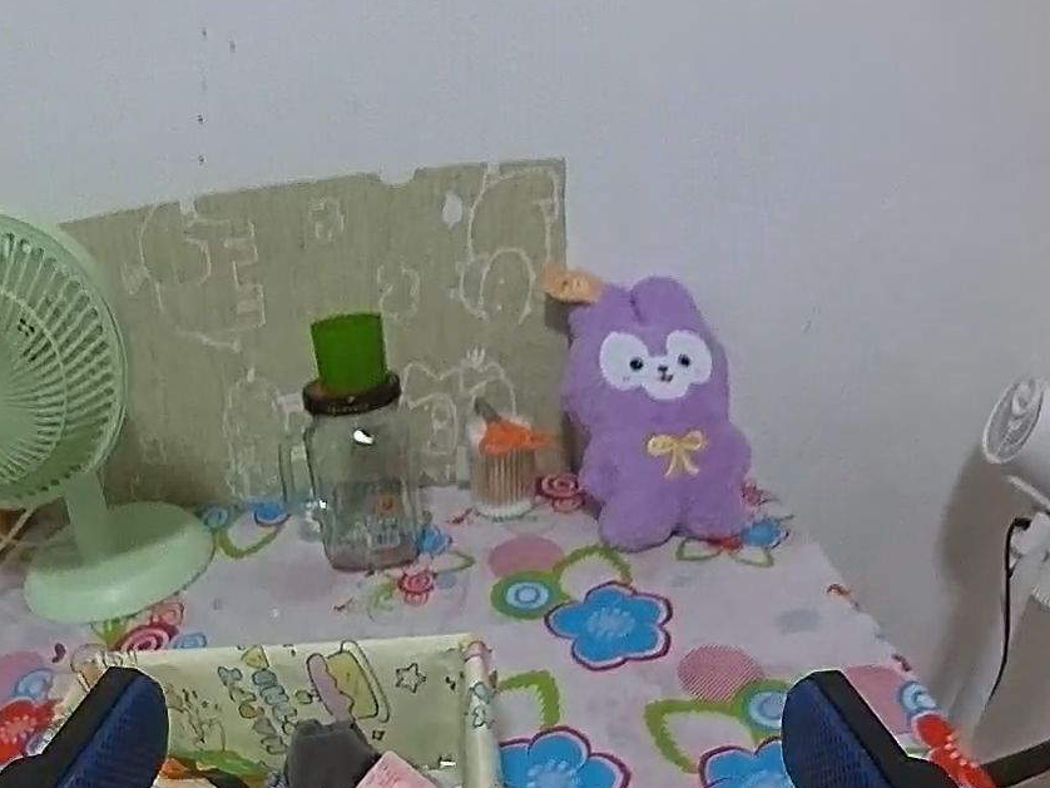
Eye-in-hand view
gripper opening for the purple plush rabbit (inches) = 4.7
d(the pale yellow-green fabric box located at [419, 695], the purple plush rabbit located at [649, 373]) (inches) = 13.2
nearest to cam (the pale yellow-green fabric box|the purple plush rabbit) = pale yellow-green fabric box
